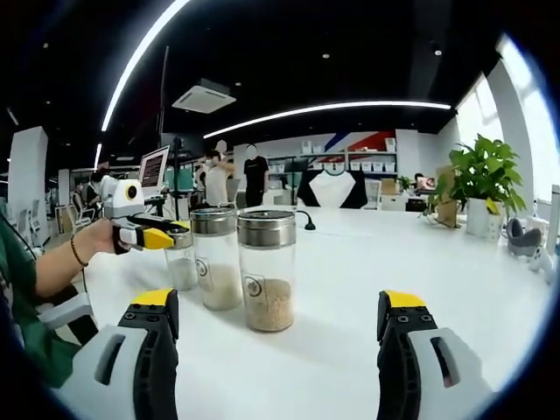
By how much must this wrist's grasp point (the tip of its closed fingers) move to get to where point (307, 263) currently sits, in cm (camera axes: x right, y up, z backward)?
(4.5, -4.7, -21.0)

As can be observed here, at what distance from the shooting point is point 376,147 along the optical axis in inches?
166.40

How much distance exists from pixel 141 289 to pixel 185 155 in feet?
6.87

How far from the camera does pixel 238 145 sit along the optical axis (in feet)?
17.94

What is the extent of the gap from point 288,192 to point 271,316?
14.110 ft

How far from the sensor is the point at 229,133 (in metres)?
4.97

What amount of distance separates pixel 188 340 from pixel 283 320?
0.10 metres

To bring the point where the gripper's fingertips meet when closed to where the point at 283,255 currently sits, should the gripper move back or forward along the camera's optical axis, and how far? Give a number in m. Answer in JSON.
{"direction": "forward", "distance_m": 0.022}

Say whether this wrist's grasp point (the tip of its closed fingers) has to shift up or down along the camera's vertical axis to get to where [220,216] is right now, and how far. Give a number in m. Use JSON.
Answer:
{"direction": "up", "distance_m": 0.048}

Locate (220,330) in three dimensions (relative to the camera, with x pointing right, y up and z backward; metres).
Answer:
(-0.061, -0.129, -0.160)

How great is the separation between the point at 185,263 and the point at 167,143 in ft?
7.03

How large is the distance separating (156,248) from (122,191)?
12.5 cm

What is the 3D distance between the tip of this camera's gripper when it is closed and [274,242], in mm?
37

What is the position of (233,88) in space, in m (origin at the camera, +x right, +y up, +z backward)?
(-0.800, 2.175, -2.741)

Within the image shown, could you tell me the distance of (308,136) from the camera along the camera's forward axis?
511.0 centimetres

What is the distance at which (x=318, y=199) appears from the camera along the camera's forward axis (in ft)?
3.98

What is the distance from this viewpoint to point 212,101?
2.78 m

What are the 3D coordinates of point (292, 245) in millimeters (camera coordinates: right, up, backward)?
(13, -31, -157)

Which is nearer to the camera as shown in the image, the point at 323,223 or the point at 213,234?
the point at 213,234

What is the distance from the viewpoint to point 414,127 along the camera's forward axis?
3552 millimetres

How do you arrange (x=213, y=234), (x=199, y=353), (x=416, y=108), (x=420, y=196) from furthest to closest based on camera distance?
(x=416, y=108), (x=420, y=196), (x=213, y=234), (x=199, y=353)

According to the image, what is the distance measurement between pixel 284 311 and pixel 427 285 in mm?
231

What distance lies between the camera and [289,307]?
164 mm

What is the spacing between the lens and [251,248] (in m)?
0.15

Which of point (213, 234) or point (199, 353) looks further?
point (213, 234)

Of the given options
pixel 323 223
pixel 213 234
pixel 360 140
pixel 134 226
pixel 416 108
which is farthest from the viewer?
pixel 360 140

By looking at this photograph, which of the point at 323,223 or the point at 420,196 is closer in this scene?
the point at 323,223
